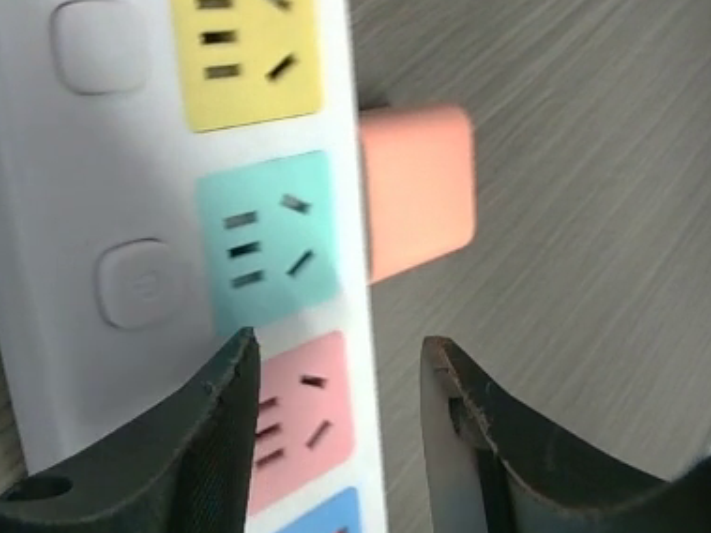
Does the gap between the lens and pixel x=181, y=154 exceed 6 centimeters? Yes
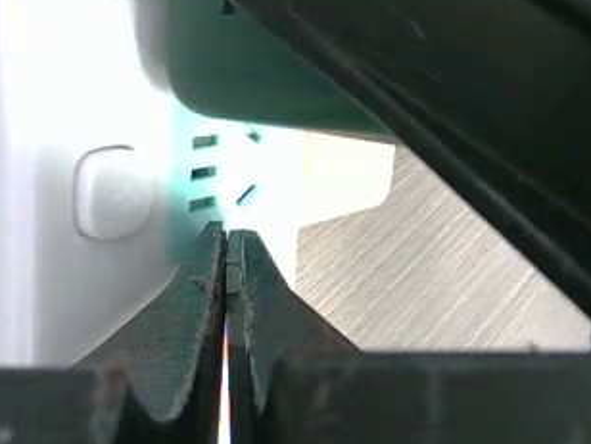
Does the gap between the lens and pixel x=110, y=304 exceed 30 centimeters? No
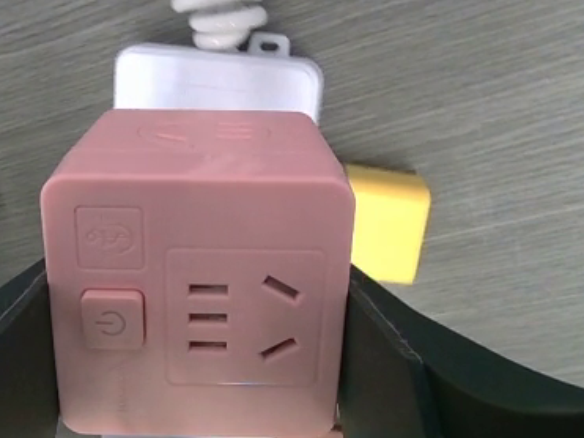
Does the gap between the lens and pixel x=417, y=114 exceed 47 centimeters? No
